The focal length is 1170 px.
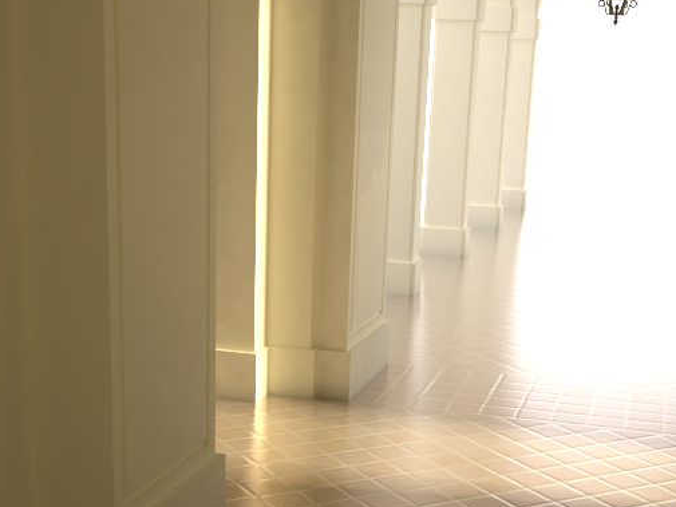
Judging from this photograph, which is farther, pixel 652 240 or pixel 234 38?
pixel 652 240

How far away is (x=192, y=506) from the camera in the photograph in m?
6.71

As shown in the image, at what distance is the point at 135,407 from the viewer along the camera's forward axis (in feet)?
19.7

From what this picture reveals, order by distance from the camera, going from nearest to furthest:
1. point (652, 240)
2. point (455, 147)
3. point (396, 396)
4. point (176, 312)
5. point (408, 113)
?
point (176, 312), point (396, 396), point (408, 113), point (455, 147), point (652, 240)

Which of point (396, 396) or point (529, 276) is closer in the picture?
point (396, 396)

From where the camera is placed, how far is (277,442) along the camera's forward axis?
8872mm

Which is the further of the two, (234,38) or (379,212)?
(379,212)

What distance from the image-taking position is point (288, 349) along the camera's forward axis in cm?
1013

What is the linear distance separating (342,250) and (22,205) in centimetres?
459

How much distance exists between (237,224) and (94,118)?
429 centimetres

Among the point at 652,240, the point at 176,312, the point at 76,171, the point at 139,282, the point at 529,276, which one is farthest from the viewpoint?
the point at 652,240

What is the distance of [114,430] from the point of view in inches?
228

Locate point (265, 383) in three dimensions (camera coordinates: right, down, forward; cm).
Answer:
(-63, 113, 1018)

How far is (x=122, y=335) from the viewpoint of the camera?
5.84 metres

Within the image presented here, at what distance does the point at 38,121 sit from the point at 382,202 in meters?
5.65

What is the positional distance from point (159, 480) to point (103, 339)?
109 centimetres

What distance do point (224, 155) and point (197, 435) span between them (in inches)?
136

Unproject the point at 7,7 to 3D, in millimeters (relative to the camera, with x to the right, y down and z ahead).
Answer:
(-1503, -1102, 5539)

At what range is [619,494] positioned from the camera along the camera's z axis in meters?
7.96

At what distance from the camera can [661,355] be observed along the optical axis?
12.3 metres

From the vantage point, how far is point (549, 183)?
3337 cm

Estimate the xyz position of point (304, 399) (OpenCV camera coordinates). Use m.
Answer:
(-0.29, 1.26, 10.12)

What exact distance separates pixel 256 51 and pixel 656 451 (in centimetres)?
443
